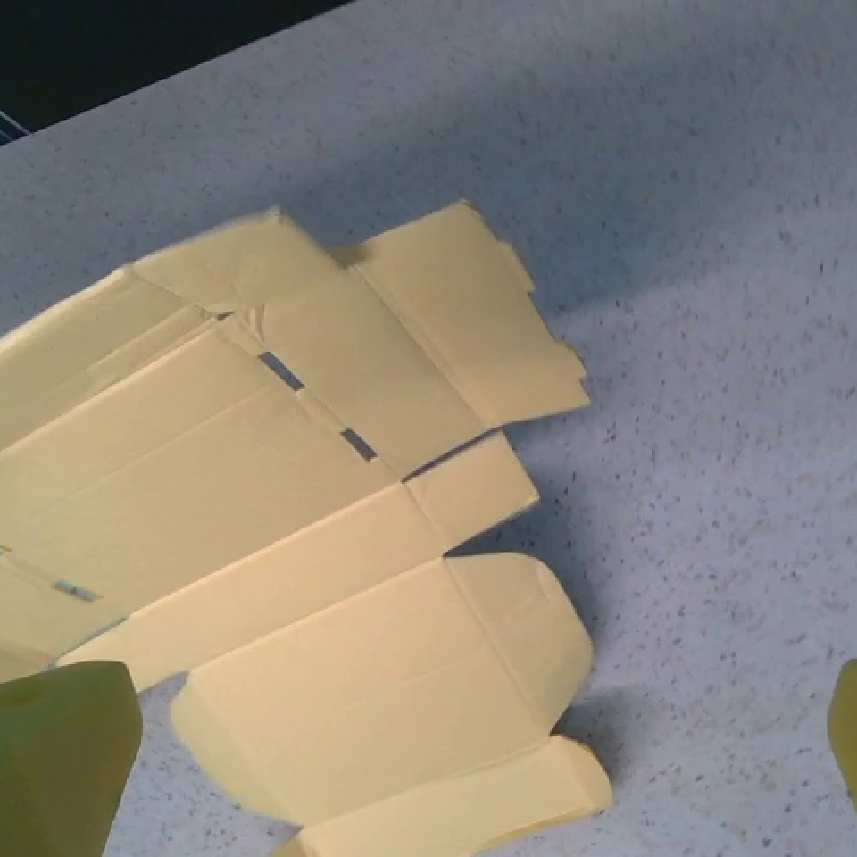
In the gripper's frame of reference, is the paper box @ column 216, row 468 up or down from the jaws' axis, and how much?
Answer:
It's 4.9 cm down in the gripper's frame.
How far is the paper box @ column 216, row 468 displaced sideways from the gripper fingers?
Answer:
Looks like 9.3 cm left.
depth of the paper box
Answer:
Depth: 25.0 cm.
